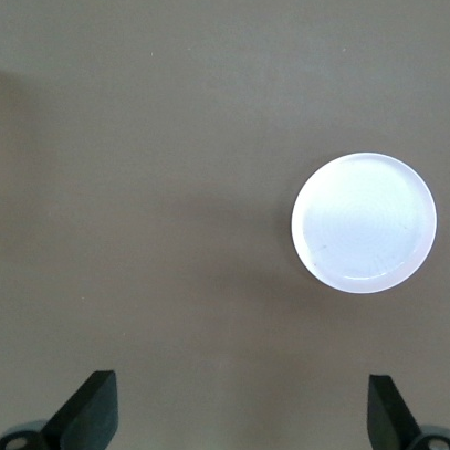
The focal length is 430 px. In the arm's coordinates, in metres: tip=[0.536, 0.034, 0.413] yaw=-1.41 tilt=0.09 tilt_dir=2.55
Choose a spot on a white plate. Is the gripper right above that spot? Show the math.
White plate: at (364, 216)
Where the gripper would land: (283, 215)
Offset right in the picture ≈ 0.106 m
Offset up in the picture ≈ -0.001 m
Picture right, in the arm's axes = (cos(yaw), sin(yaw)) = (cos(-1.41), sin(-1.41)) = (0.160, -0.987)
Picture up, in the arm's axes = (-sin(yaw), cos(yaw)) = (0.987, 0.160)
Move = offset right * picture right + offset up * picture up = 0.106 * (0.160, -0.987) + (-0.001) * (0.987, 0.160) = (0.016, -0.105) m
Goal = tip + move = (0.536, 0.034) + (0.016, -0.105) = (0.552, -0.071) m
Length of the move = sqrt(0.016^2 + (-0.105)^2) = 0.106 m
Lined up (within 0.02 m)? 0.106 >= 0.02, so no
